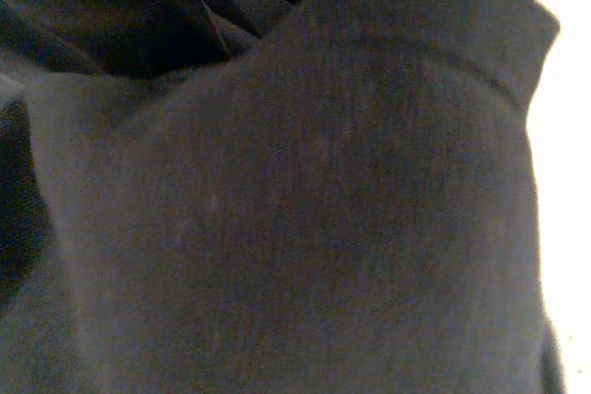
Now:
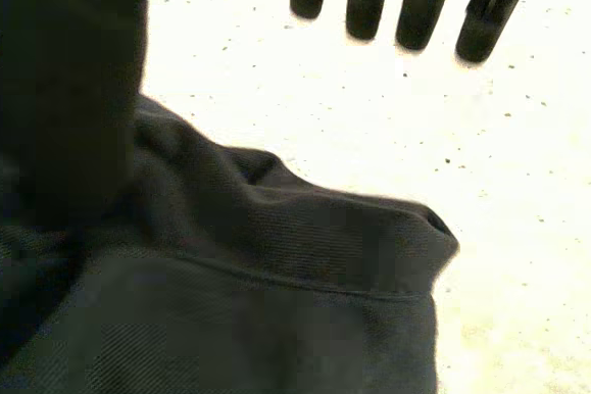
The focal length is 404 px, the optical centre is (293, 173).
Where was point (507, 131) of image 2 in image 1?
[587, 57]
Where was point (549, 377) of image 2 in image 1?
[578, 310]
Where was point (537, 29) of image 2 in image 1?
out of view
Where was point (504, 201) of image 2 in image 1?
[568, 134]
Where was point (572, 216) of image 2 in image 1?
out of view
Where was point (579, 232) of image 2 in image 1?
out of view
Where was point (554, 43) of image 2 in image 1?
out of view
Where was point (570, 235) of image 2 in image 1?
out of view
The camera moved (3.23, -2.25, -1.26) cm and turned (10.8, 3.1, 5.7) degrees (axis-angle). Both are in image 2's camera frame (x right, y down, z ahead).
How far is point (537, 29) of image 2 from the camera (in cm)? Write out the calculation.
Same point in image 1: out of view, so can't triangulate
Estimated depth ≈ 57.0 cm
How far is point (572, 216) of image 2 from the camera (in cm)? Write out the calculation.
Same point in image 1: out of view, so can't triangulate
Estimated depth ≈ 51.1 cm
